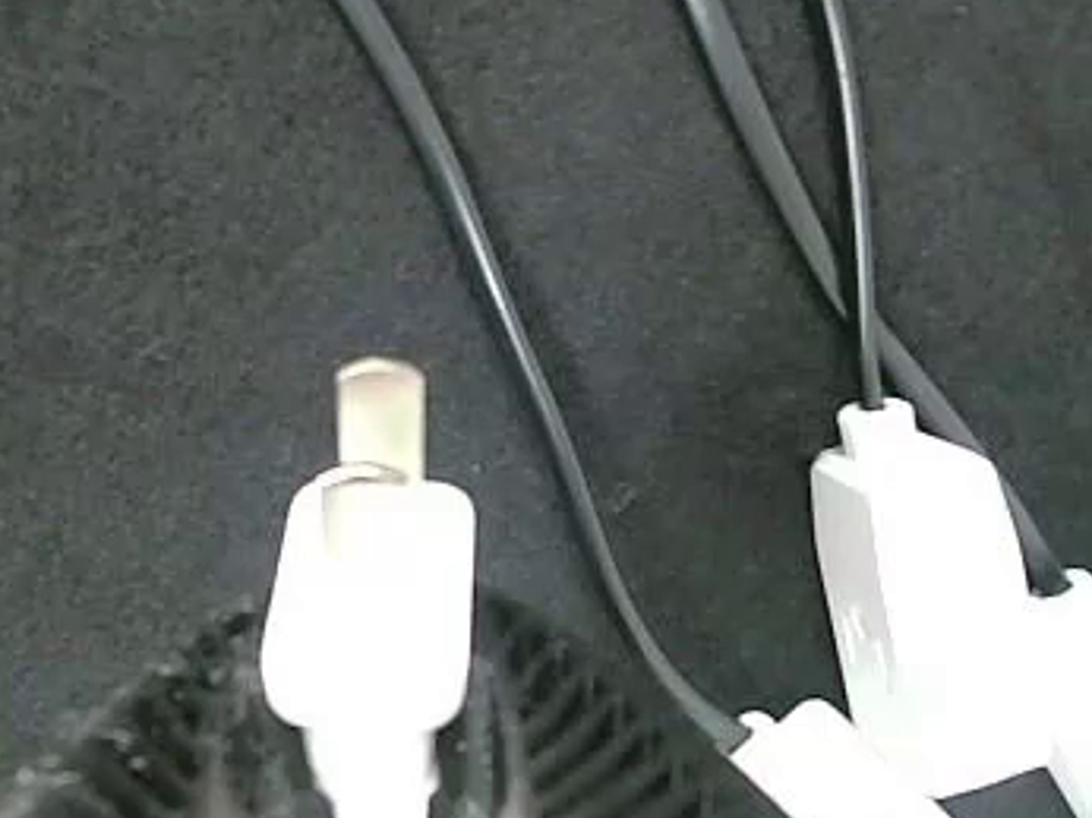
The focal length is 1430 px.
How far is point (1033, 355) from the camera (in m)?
0.220
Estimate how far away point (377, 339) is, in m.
0.198
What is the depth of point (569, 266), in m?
0.201
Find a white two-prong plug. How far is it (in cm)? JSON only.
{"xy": [377, 576], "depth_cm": 12.2}
